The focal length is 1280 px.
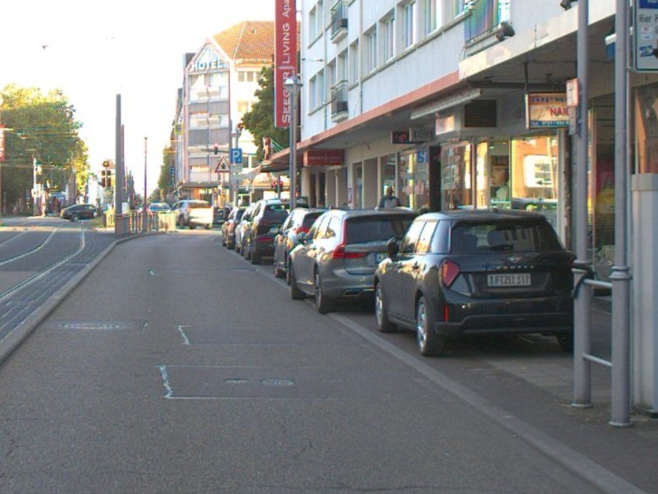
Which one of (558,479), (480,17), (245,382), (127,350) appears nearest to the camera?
(558,479)

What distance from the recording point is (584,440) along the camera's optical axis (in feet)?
28.8

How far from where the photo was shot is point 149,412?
9727 mm

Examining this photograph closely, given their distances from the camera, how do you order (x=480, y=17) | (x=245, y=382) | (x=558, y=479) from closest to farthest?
(x=558, y=479) < (x=245, y=382) < (x=480, y=17)

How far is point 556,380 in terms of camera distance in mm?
11566

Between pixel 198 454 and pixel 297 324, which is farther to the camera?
pixel 297 324

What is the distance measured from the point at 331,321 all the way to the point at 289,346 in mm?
3263

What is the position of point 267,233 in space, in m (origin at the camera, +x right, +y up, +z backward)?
(-1.59, 0.34, -33.31)

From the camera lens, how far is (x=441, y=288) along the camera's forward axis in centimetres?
1319

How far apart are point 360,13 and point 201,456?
35.6 metres

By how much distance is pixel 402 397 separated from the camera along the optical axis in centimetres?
1075

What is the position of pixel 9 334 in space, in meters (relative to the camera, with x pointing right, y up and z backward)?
(-3.58, -0.95, -14.23)

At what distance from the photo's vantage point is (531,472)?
26.2 feet

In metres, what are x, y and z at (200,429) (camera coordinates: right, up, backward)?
(-0.89, -1.20, -8.89)

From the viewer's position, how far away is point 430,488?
7.34m

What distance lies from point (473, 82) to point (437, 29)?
11.6m

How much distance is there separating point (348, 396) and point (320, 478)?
3.22m

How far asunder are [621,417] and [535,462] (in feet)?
4.57

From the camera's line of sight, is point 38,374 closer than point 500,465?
No

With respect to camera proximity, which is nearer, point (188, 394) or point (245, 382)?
point (188, 394)

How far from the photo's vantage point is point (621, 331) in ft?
30.3

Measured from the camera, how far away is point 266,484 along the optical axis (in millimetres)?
7321

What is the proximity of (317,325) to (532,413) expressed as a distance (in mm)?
7360
